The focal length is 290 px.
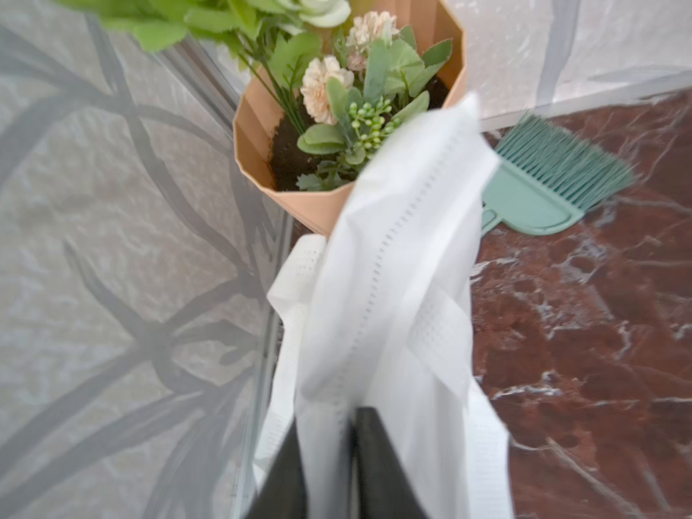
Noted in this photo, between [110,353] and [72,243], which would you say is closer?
[72,243]

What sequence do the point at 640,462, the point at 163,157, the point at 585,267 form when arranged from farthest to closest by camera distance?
the point at 163,157, the point at 585,267, the point at 640,462

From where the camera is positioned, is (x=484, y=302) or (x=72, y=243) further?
(x=484, y=302)

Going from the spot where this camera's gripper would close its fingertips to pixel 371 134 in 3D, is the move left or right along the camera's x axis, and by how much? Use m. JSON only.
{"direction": "right", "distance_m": 0.019}

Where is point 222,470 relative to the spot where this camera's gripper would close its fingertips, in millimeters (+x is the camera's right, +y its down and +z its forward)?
(-154, 201, 270)

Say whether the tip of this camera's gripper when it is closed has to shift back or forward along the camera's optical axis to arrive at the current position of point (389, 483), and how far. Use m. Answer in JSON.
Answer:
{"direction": "back", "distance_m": 0.035}

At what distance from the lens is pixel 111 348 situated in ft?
0.846

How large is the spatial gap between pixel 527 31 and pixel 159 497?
59.2cm

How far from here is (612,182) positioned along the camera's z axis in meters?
0.299

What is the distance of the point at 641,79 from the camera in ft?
1.117

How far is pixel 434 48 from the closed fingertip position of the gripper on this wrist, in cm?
23.2

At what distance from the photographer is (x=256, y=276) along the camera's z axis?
0.452 metres

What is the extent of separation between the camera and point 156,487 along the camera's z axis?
0.288 m

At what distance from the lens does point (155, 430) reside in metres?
0.290

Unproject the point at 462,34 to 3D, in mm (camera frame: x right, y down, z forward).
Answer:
(80, -145, 201)

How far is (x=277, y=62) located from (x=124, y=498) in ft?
1.222

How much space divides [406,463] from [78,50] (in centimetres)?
37.4

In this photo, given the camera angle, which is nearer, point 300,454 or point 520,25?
point 300,454

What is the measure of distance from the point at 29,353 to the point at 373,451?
277 millimetres

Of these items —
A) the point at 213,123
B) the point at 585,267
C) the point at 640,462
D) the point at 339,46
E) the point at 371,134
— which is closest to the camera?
the point at 371,134

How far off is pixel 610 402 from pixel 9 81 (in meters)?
0.525

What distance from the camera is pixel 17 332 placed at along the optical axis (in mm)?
201

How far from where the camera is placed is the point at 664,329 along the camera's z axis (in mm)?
255

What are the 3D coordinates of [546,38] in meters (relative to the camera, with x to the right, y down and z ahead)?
(0.215, -0.222, 0.317)

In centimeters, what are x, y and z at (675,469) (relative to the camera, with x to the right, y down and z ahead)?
(24.5, 14.7, 22.6)

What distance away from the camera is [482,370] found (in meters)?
0.289

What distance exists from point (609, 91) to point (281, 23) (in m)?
0.398
